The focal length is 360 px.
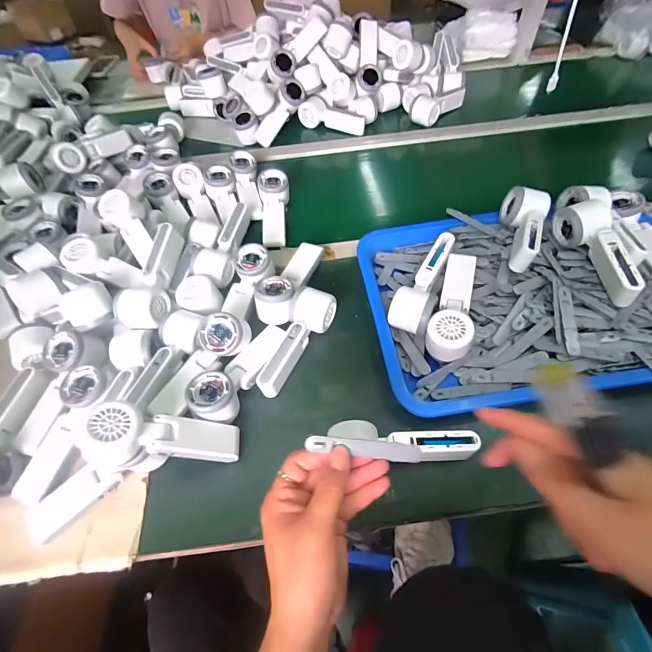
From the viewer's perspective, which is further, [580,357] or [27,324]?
[27,324]

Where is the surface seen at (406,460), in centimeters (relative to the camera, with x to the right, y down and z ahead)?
(6.9, 11.4, 30.4)

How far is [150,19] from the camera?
1.275 m

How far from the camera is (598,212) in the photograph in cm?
50.1

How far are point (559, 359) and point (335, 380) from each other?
28.4 cm

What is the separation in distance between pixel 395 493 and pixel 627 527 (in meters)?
0.228

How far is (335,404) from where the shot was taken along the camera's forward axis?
18.47 inches

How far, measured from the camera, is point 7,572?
403 mm

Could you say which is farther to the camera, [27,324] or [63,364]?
[27,324]

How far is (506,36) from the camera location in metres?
1.044

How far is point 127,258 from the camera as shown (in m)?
0.592

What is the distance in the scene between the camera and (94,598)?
784mm

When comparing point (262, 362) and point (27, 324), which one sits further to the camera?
point (27, 324)

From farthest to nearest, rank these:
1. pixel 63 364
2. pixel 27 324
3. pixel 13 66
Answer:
pixel 13 66, pixel 27 324, pixel 63 364

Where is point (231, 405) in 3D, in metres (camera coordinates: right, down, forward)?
(-0.117, 0.099, 0.446)

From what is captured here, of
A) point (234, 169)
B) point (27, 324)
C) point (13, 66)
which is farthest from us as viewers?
point (13, 66)

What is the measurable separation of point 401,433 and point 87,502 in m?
0.363

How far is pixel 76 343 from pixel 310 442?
0.392 m

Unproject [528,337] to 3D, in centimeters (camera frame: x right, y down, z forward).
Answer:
(26.5, 1.5, 46.8)

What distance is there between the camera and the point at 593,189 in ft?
1.789

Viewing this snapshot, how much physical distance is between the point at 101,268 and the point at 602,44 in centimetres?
156.2

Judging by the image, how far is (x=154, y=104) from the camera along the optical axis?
1.119 m

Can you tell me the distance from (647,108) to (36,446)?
53.17 inches
